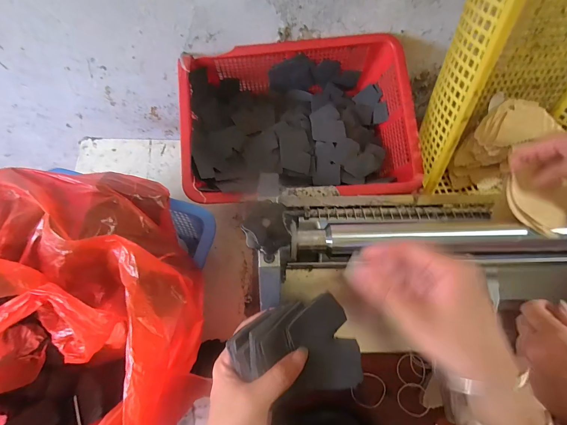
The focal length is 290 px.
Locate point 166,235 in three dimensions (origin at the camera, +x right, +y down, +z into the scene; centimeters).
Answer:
(-15.9, 3.2, 39.2)

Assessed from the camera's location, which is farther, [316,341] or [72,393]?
[72,393]

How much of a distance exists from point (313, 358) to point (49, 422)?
1.126ft

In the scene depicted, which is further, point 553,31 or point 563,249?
point 553,31

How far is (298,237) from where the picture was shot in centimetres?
33.2

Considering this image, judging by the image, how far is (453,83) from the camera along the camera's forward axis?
16.79 inches

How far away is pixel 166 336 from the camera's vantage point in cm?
29.2

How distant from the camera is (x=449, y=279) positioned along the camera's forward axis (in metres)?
0.21

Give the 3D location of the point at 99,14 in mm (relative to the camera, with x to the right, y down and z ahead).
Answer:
(-280, -303, 440)

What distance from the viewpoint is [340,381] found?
255mm

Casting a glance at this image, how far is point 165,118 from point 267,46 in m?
0.33

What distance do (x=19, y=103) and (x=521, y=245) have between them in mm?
920

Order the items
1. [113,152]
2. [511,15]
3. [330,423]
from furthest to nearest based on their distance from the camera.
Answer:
1. [113,152]
2. [330,423]
3. [511,15]

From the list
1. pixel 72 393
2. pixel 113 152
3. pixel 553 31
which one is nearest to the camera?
pixel 72 393

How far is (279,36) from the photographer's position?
1.674 ft

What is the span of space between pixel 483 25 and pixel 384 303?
0.38 meters

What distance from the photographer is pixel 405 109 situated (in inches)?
19.65

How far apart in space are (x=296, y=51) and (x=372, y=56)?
0.15m

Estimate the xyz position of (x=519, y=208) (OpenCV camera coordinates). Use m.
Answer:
(0.290, -0.005, 0.355)

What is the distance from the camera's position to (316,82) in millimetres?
595

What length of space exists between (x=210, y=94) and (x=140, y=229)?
32.1 centimetres

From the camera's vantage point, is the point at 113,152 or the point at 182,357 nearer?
the point at 182,357

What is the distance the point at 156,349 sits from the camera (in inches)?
11.44
